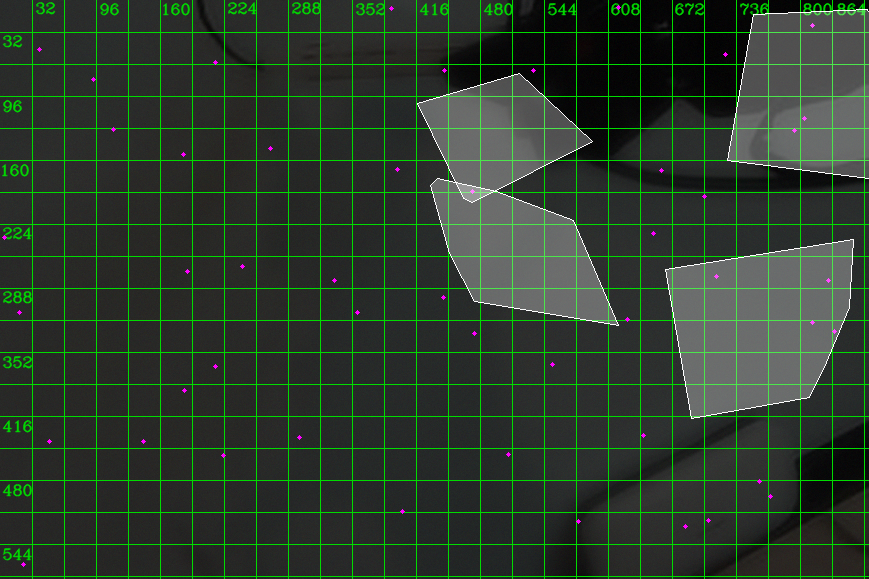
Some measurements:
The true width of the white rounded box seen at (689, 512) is 6.5 cm.
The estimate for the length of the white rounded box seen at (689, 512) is 13.3 cm.
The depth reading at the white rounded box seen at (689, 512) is 65.9 cm.
